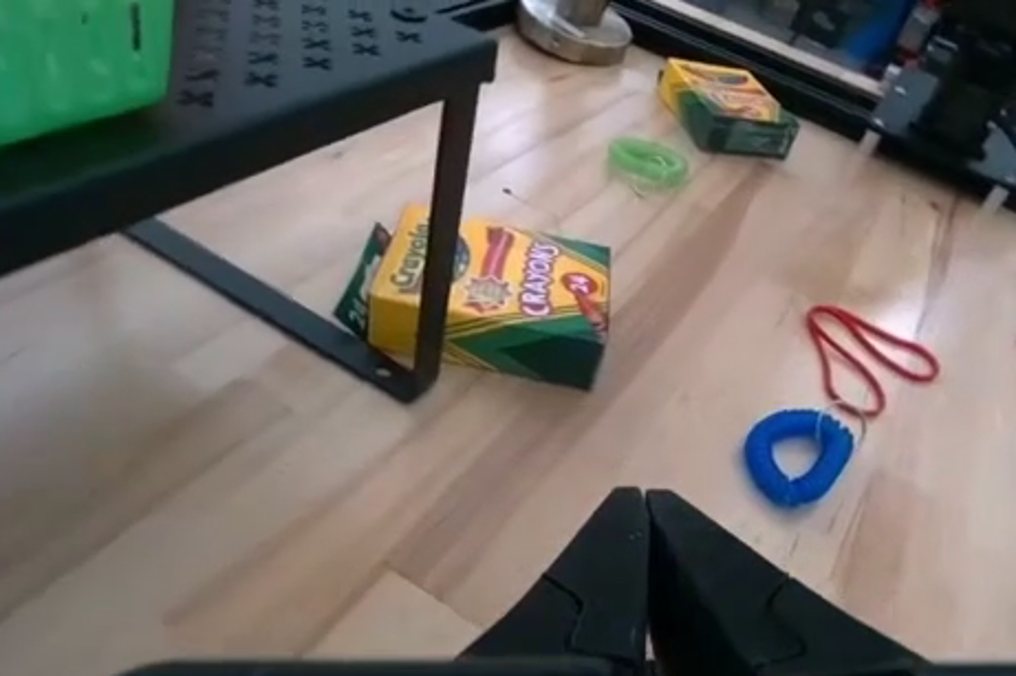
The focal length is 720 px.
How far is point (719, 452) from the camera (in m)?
0.297
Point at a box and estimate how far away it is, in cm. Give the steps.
Pixel: (735, 120)
Opposite edges: (665, 100), (795, 121)
Apparent size = sqrt((795 - 665)^2 + (121 - 100)^2) = 132 px
Real size ≈ 9.8 cm
Distance = focal length * real size / apparent size = 720 * 9.8 / 132 = 53.5 cm
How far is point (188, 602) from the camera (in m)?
0.205
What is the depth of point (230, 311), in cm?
29.1
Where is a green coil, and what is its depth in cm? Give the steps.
Pixel: (651, 166)
Opposite edges: (609, 164), (688, 164)
Apparent size = 688 - 609 = 79 px
Real size ≈ 5.2 cm
Distance = focal length * real size / apparent size = 720 * 5.2 / 79 = 47.4 cm
